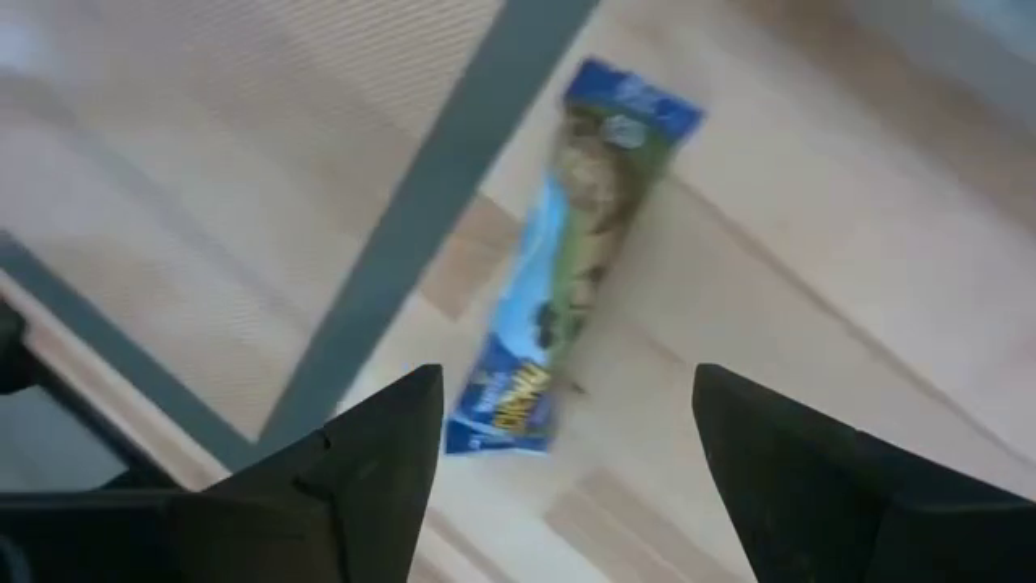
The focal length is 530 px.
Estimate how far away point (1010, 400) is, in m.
0.149
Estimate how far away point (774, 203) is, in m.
0.152
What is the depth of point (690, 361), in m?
0.173
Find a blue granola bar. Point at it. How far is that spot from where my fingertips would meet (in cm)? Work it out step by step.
Where the fingertips would meet: at (569, 384), depth ≈ 10.9 cm
Blue granola bar: at (570, 261), depth ≈ 15.8 cm
Ahead = object depth - fingertip depth = 15.8 - 10.9 = 4.9 cm
Right of the fingertips ≈ 0.5 cm
Down from the fingertips ≈ -2.8 cm
Straight-line distance = sqrt(ahead^2 + right^2 + down^2) = sqrt(4.9^2 + 0.5^2 + (-2.8)^2) = 5.7 cm
